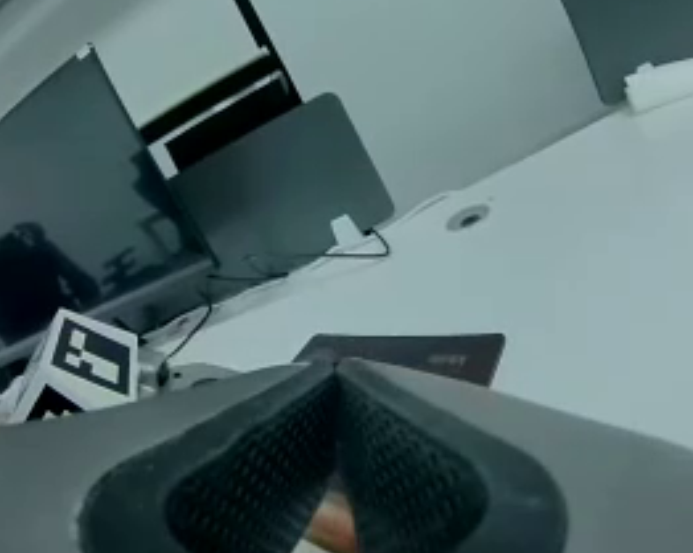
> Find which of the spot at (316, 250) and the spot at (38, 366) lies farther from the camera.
The spot at (316, 250)
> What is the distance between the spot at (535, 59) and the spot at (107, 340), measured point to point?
~95.6 cm
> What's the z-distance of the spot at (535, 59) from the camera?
~77.4 cm
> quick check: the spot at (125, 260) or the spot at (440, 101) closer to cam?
The spot at (125, 260)
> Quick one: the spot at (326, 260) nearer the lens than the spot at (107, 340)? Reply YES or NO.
NO
